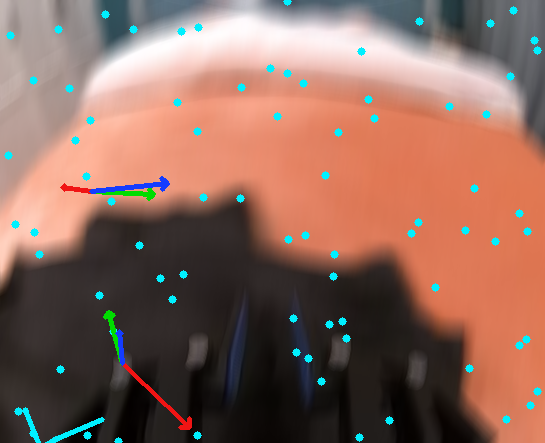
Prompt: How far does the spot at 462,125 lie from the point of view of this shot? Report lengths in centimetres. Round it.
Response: about 52 cm

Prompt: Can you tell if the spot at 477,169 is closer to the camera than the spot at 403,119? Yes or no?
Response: yes

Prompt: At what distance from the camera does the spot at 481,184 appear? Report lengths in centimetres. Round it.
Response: about 34 cm

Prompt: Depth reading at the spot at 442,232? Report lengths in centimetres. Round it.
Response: about 27 cm

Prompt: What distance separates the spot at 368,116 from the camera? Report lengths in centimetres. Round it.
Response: about 50 cm

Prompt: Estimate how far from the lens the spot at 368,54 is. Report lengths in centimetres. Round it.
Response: about 53 cm

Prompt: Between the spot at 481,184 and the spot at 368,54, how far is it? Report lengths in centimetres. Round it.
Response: about 44 cm

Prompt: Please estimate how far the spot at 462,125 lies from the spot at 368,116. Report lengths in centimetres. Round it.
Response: about 31 cm

